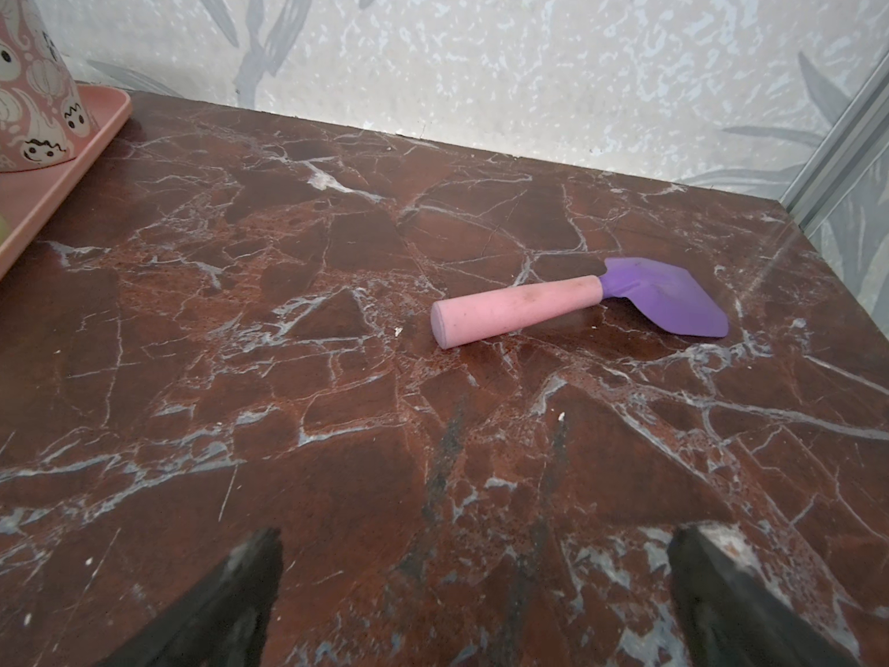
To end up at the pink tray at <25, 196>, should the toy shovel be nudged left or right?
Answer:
Left
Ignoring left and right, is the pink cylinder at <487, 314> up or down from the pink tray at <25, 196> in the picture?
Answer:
Down
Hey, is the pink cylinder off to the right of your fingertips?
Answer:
Yes
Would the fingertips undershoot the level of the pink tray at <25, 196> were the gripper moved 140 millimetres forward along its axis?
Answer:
Yes
